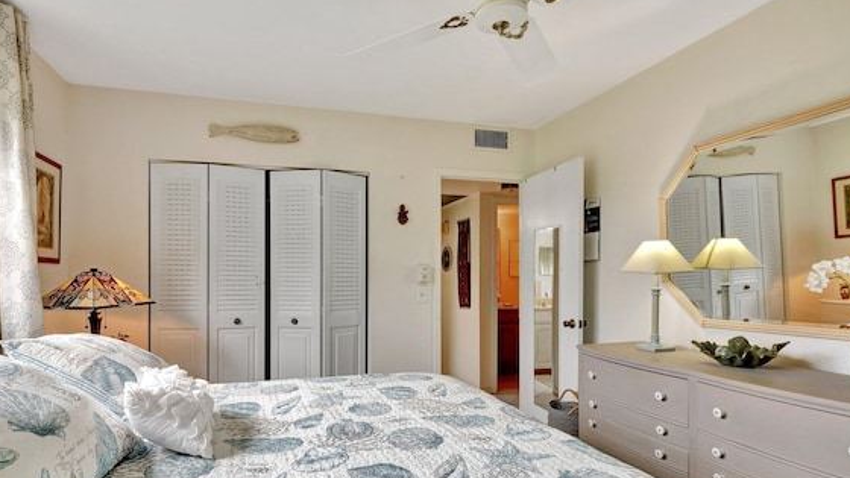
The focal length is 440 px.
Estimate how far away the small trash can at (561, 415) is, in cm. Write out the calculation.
Endpoints: (568, 388), (568, 434)
Physical size ~ 30.2 cm
Apparent size = 434 - 388 = 46 px
Distance from the camera = focal length * physical size / apparent size = 440 * 30.2 / 46 = 288.9 cm
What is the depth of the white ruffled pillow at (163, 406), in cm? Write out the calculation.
Endpoints: (176, 365), (176, 452)
Physical size ~ 25.6 cm
Apparent size = 452 - 365 = 87 px
Distance from the camera = focal length * physical size / apparent size = 440 * 25.6 / 87 = 129.5 cm
